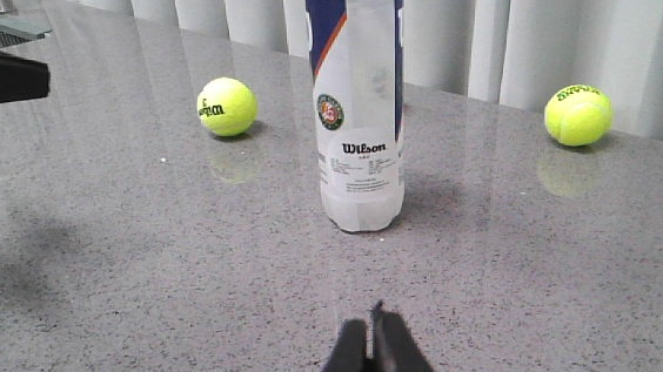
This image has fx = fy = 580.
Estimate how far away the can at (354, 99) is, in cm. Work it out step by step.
True size: about 7.2 cm
Opposite edges: (312, 103), (403, 96)
Size in pixels = sqrt((403 - 312)^2 + (103 - 96)^2) = 91 px
Depth = focal length * true size / size in pixels = 580 * 7.2 / 91 = 45.9 cm
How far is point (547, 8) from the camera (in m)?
0.674
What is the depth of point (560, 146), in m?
0.646
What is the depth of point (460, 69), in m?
0.795
